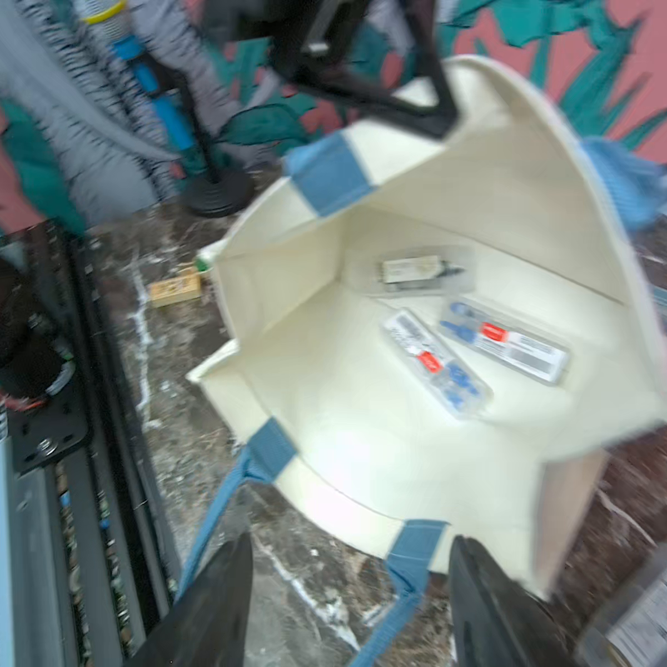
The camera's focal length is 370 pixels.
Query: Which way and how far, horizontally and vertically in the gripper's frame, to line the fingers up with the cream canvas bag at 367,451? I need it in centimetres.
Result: Shift 1.6cm right and 14.2cm down.
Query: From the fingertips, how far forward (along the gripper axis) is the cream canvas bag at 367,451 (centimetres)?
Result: Something like 19.6cm.
